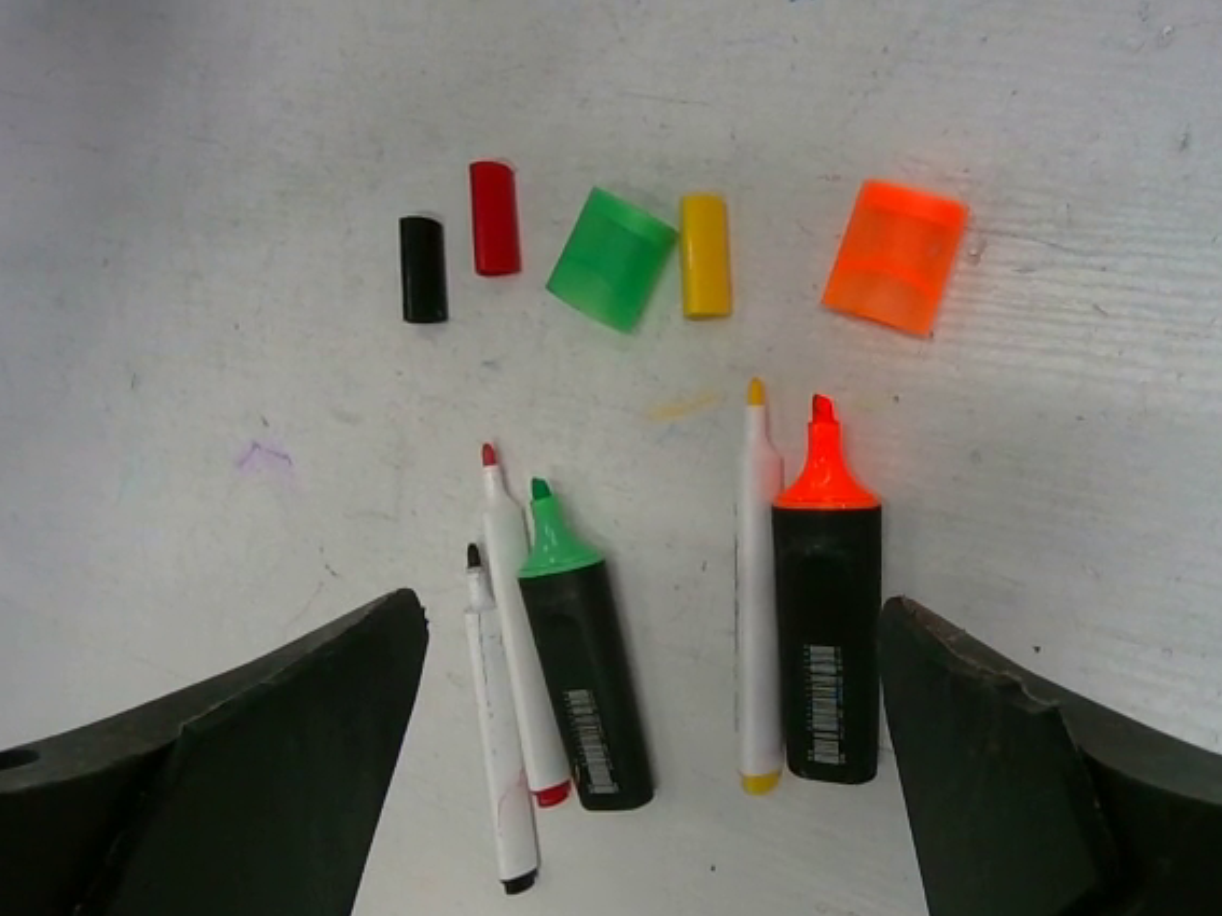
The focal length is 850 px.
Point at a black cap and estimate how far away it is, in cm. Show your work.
Location: (421, 236)
Edge pixels: (419, 215), (426, 321)
Size in the image = √((426 - 419)² + (321 - 215)²) = 106 px
Actual size ≈ 3.0 cm
Depth = focal length · actual size / size in the image = 850 · 3.0 / 106 = 24.1 cm
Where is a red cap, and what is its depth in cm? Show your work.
Location: (490, 177)
Edge pixels: (490, 162), (498, 274)
Size in the image = √((498 - 490)² + (274 - 162)²) = 112 px
Actual size ≈ 3.1 cm
Depth = focal length · actual size / size in the image = 850 · 3.1 / 112 = 23.5 cm
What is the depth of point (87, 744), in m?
0.083
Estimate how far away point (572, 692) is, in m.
0.243
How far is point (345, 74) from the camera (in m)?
0.260
